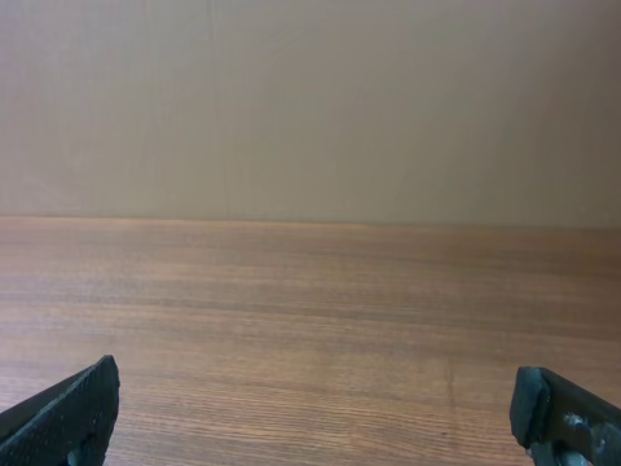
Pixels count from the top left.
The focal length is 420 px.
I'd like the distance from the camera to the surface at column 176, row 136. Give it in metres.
Somewhere near 0.615 metres.
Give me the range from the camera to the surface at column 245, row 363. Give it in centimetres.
It's roughly 37.1 centimetres from the lens.
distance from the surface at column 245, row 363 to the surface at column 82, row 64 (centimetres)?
49.0 centimetres
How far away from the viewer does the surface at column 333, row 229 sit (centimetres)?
I'd say 61.1 centimetres.
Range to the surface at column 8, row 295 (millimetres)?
It's about 485 millimetres away.
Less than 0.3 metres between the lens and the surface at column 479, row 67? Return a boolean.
false
